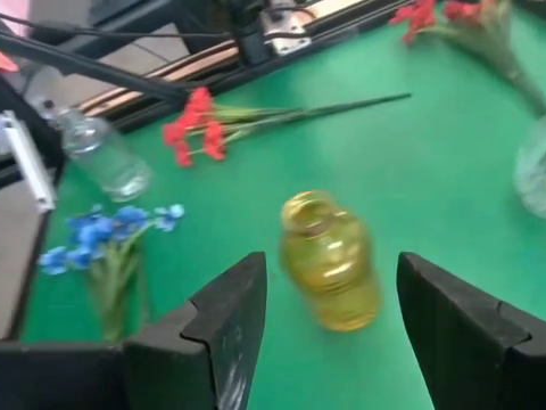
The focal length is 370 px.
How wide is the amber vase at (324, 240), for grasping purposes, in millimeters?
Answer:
59 mm
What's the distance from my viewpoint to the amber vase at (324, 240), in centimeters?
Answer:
23.3 cm
